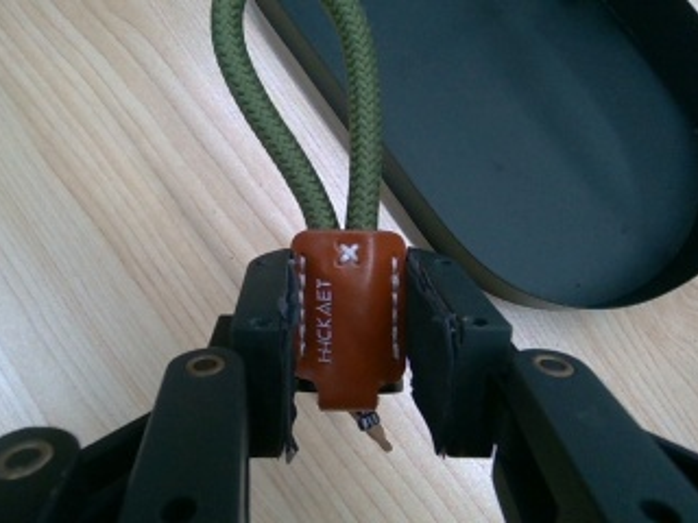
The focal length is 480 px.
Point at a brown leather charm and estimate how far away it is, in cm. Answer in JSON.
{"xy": [350, 262], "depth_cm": 9.2}
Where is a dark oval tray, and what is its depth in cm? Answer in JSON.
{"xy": [574, 129], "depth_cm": 23.4}
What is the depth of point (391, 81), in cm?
23.7
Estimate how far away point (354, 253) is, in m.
0.092
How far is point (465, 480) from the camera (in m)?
0.210
